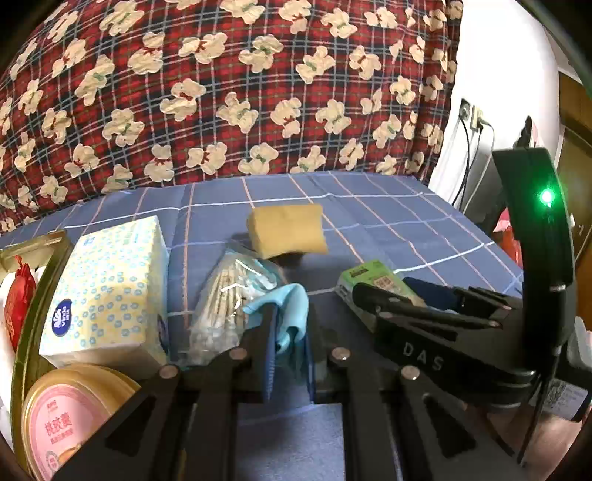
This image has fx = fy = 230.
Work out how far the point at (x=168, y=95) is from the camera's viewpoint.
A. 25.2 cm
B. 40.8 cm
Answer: A
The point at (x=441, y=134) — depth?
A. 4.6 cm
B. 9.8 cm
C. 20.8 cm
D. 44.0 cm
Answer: D
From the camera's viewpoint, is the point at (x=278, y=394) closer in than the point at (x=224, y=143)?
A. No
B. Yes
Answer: B
